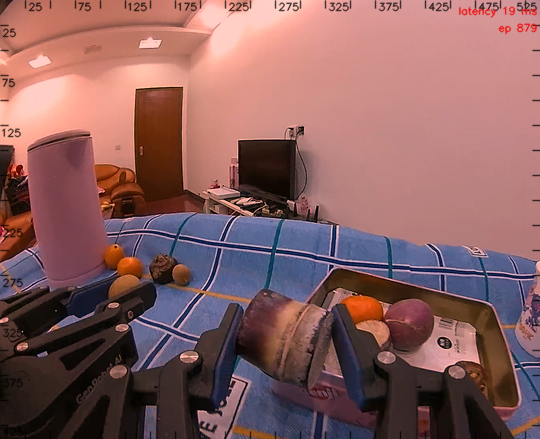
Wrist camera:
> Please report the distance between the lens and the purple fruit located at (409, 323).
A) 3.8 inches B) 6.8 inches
B
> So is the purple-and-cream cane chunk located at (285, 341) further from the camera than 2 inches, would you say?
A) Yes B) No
A
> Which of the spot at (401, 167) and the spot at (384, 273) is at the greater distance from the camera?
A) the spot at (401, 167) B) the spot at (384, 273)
A
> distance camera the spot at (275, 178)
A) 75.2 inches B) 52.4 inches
A
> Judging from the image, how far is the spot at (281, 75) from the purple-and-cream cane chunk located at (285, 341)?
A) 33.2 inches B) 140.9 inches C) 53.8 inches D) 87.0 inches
D
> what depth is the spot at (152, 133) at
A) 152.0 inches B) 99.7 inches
A
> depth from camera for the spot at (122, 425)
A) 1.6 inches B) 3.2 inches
A
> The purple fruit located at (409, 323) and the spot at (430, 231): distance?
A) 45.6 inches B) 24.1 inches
A
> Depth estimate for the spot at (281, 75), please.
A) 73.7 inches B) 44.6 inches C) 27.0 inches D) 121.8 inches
A
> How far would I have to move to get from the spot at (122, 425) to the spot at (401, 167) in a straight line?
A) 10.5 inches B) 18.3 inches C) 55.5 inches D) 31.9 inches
C
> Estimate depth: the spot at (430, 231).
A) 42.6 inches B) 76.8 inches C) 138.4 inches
A
